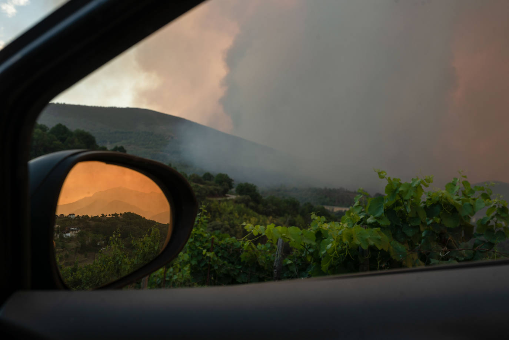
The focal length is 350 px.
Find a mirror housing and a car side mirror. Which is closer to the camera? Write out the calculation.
Mirror housing: pixel (48, 198), depth: about 38.6 cm
Car side mirror: pixel (105, 218), depth: about 51.0 cm
Depths: 38.6 < 51.0
Closer: mirror housing
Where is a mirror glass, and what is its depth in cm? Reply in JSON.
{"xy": [107, 223], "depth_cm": 51.3}
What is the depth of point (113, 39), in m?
0.33
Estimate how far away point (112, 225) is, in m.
0.52
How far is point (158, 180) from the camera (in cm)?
63.5
